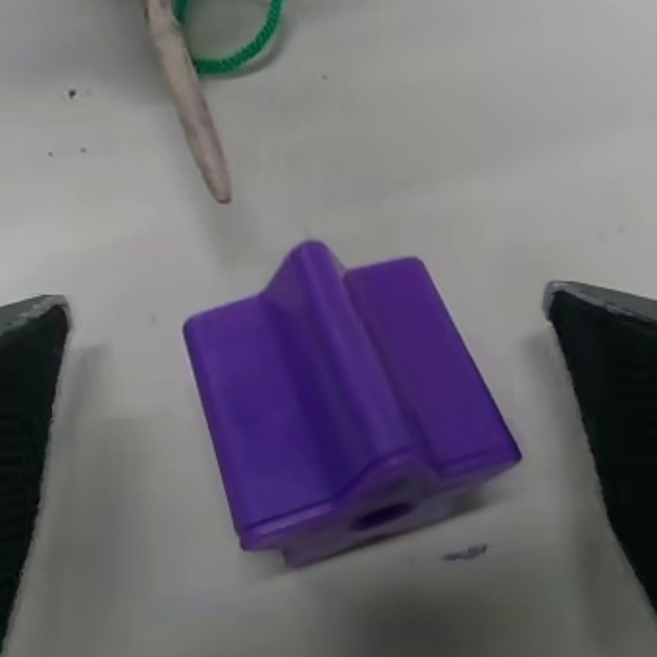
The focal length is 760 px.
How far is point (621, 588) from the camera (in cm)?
9.0
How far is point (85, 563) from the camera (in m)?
0.10
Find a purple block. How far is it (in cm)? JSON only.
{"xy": [349, 409], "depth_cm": 7.7}
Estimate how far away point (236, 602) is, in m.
0.09
